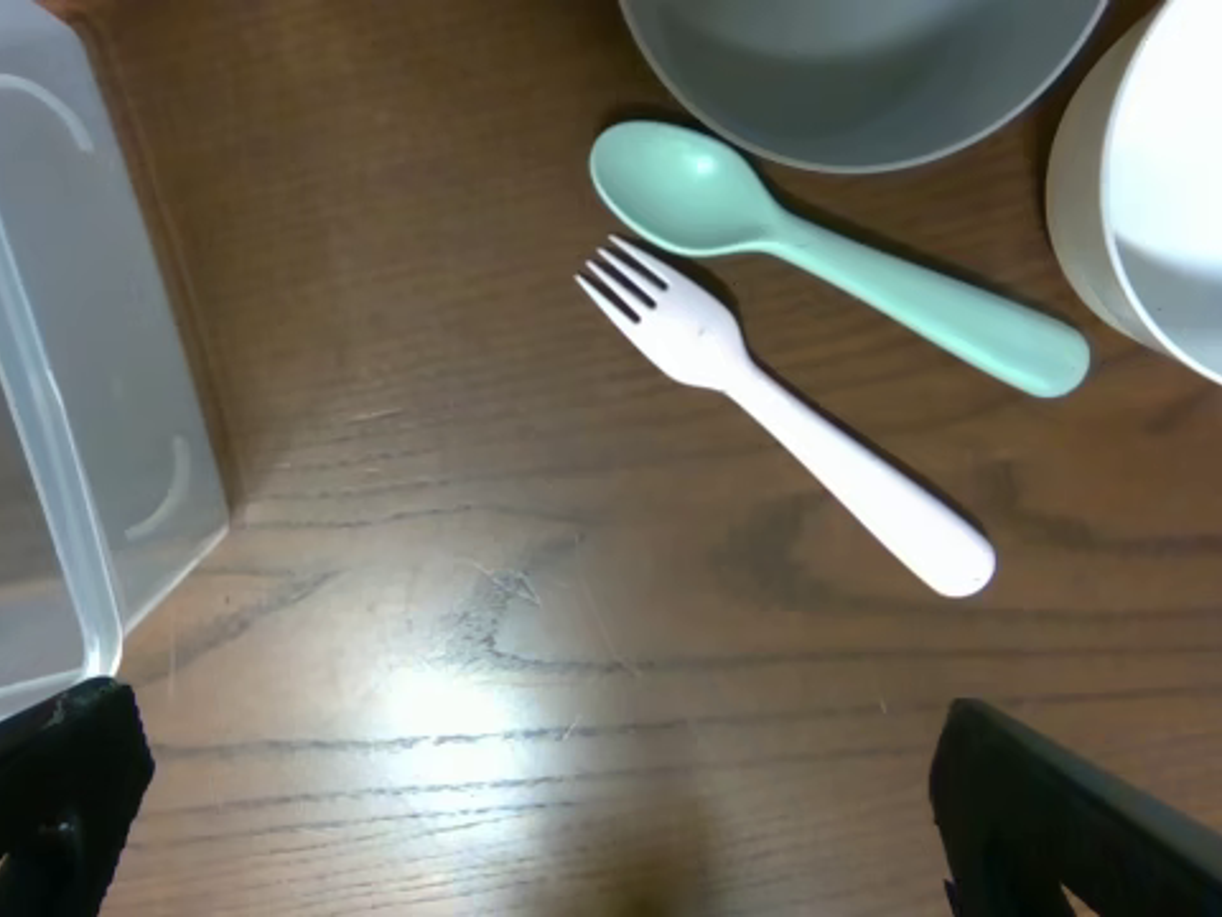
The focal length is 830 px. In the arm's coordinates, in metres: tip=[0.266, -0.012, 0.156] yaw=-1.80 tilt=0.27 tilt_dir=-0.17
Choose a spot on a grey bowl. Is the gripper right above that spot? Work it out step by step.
Grey bowl: at (843, 85)
Spot straight below the gripper: (539, 481)
Error right in the image ≈ 0.087 m
Error up in the image ≈ 0.118 m
Image right, in the arm's axes = (cos(yaw), sin(yaw)) = (cos(-1.80), sin(-1.80)) = (-0.227, -0.974)
Image up, in the arm's axes = (-sin(yaw), cos(yaw)) = (0.974, -0.227)
Move = error right × image right + error up × image up = 0.087 × (-0.227, -0.974) + 0.118 × (0.974, -0.227) = (0.095, -0.112) m
Goal = tip + move = (0.266, -0.012) + (0.095, -0.112) = (0.361, -0.124) m
Length of the move = √(0.095² + (-0.112)²) = 0.147 m
Lined up (within 0.02 m)? 0.147 ≥ 0.02, so no
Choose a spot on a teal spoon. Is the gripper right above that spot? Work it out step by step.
Teal spoon: at (678, 187)
Spot straight below the gripper: (539, 481)
Error right in the image ≈ 0.039 m
Error up in the image ≈ 0.088 m
Image right, in the arm's axes = (cos(yaw), sin(yaw)) = (cos(-1.80), sin(-1.80)) = (-0.227, -0.974)
Image up, in the arm's axes = (-sin(yaw), cos(yaw)) = (0.974, -0.227)
Move = error right × image right + error up × image up = 0.039 × (-0.227, -0.974) + 0.088 × (0.974, -0.227) = (0.077, -0.058) m
Goal = tip + move = (0.266, -0.012) + (0.077, -0.058) = (0.343, -0.070) m
Length of the move = √(0.077² + (-0.058)²) = 0.096 m
Lined up (within 0.02 m)? 0.096 ≥ 0.02, so no
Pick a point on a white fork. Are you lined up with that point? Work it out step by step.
White fork: at (673, 319)
Spot straight below the gripper: (539, 481)
Error right in the image ≈ 0.039 m
Error up in the image ≈ 0.051 m
Image right, in the arm's axes = (cos(yaw), sin(yaw)) = (cos(-1.80), sin(-1.80)) = (-0.227, -0.974)
Image up, in the arm's axes = (-sin(yaw), cos(yaw)) = (0.974, -0.227)
Move = error right × image right + error up × image up = 0.039 × (-0.227, -0.974) + 0.051 × (0.974, -0.227) = (0.041, -0.050) m
Goal = tip + move = (0.266, -0.012) + (0.041, -0.050) = (0.307, -0.062) m
Length of the move = √(0.041² + (-0.050)²) = 0.065 m
Lined up (within 0.02 m)? 0.065 ≥ 0.02, so no
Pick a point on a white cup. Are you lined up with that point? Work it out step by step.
White cup: at (1200, 161)
Spot straight below the gripper: (539, 481)
Error right in the image ≈ 0.190 m
Error up in the image ≈ 0.098 m
Image right, in the arm's axes = (cos(yaw), sin(yaw)) = (cos(-1.80), sin(-1.80)) = (-0.227, -0.974)
Image up, in the arm's axes = (-sin(yaw), cos(yaw)) = (0.974, -0.227)
Move = error right × image right + error up × image up = 0.190 × (-0.227, -0.974) + 0.098 × (0.974, -0.227) = (0.052, -0.207) m
Goal = tip + move = (0.266, -0.012) + (0.052, -0.207) = (0.318, -0.219) m
Length of the move = √(0.052² + (-0.207)²) = 0.213 m
Lined up (within 0.02 m)? 0.213 ≥ 0.02, so no
